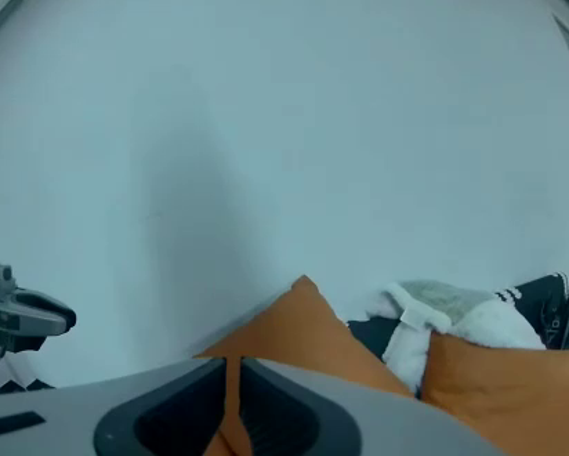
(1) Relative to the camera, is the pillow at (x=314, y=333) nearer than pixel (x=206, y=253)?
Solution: yes
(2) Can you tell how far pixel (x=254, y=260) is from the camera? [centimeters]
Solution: 55.9 cm
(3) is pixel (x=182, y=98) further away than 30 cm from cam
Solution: yes
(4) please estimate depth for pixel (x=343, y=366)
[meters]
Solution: 0.369 m
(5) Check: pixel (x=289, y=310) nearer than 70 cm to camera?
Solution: yes
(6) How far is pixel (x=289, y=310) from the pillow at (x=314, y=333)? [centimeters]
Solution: 8.5 cm
